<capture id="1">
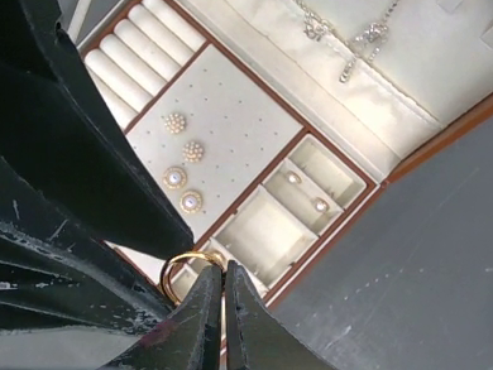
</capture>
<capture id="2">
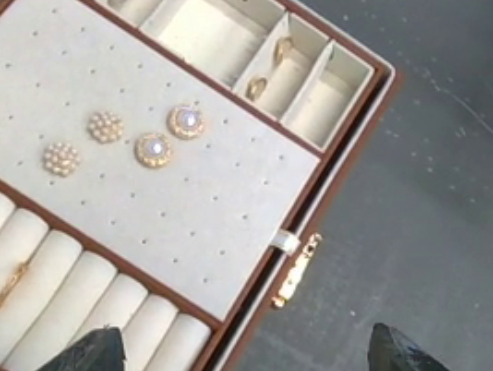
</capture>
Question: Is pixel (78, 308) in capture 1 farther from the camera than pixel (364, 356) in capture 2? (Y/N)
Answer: N

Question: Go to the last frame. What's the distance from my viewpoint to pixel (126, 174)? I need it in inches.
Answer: 11.7

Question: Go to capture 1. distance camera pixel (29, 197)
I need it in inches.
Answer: 4.3

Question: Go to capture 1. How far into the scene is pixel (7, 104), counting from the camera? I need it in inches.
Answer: 5.2

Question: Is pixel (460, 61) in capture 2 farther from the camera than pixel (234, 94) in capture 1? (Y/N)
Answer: Y

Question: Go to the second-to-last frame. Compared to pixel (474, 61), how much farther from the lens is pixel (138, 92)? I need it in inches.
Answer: 4.3

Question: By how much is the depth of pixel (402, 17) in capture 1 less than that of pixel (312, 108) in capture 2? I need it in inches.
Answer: 3.8

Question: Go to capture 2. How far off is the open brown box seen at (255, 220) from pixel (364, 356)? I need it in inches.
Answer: 4.3

